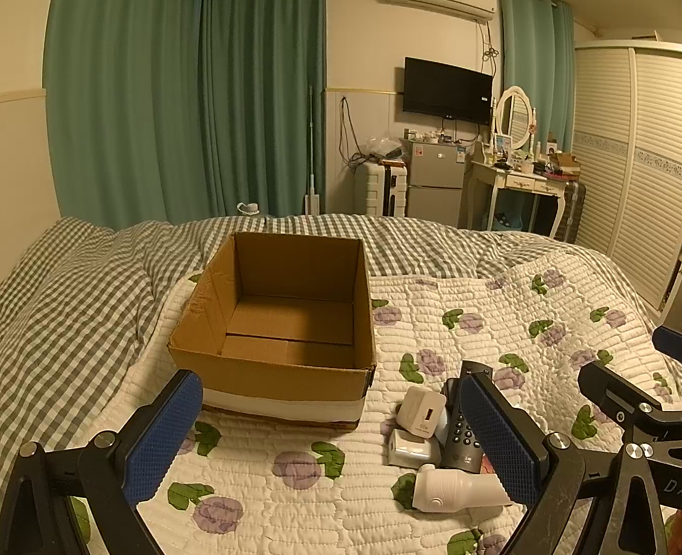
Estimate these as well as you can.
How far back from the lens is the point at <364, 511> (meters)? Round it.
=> It's 0.22 m away.
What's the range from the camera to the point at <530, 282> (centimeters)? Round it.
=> I'd estimate 50 cm.
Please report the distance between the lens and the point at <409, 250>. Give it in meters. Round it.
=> Maybe 0.61 m.
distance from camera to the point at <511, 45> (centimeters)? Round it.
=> It's roughly 176 cm from the lens.
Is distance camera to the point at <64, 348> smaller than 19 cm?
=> no
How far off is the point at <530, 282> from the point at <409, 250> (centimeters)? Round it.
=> The distance is about 25 cm.
